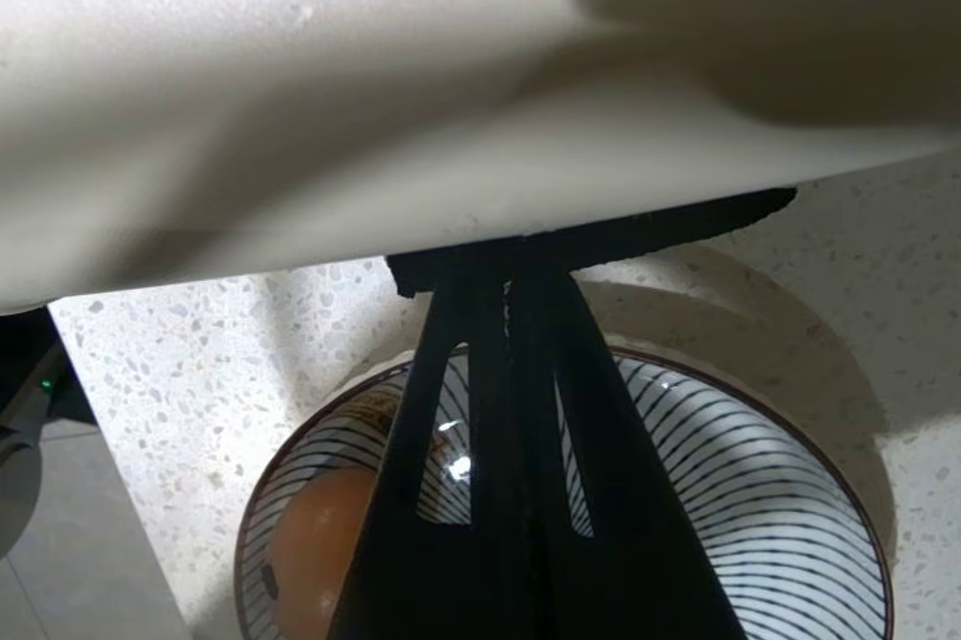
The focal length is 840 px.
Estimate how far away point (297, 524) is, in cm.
22.9
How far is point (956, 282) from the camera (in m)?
0.210
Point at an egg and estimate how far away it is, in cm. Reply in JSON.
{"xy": [306, 558], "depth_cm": 22.6}
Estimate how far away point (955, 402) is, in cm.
22.3
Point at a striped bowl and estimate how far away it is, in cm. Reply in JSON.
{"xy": [757, 528], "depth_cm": 21.7}
